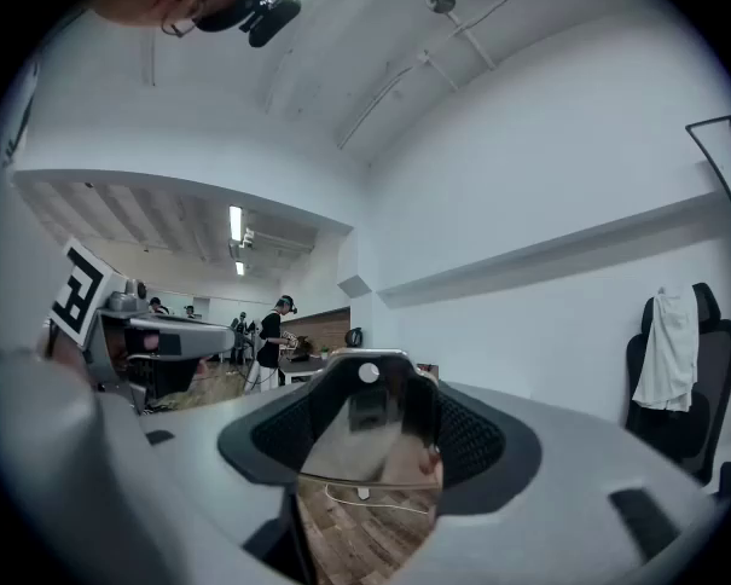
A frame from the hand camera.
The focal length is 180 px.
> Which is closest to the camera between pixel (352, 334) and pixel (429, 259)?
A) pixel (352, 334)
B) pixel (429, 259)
B) pixel (429, 259)
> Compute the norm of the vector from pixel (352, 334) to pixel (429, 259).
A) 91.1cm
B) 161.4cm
A) 91.1cm
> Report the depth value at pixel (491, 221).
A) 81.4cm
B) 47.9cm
A) 81.4cm
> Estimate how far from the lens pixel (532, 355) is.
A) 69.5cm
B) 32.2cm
A) 69.5cm
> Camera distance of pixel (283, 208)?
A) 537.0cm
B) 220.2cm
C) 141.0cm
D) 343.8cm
C) 141.0cm
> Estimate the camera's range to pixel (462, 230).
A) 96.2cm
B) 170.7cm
A) 96.2cm
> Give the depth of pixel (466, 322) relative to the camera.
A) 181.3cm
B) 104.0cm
B) 104.0cm
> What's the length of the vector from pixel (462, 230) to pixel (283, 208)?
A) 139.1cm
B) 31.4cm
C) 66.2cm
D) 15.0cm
A) 139.1cm
